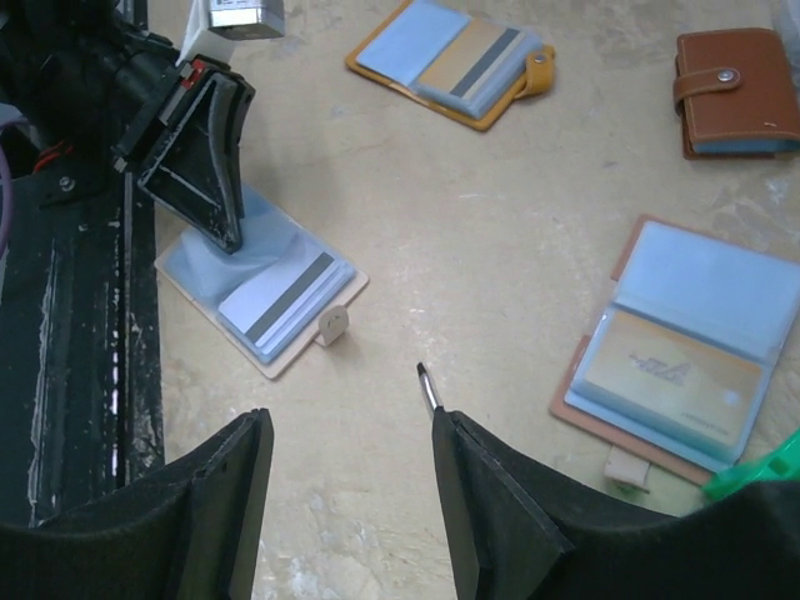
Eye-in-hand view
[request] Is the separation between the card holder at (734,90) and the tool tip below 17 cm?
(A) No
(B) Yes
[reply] A
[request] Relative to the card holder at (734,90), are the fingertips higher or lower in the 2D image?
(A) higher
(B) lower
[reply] B
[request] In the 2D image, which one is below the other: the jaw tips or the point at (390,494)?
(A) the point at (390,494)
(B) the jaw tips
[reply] A
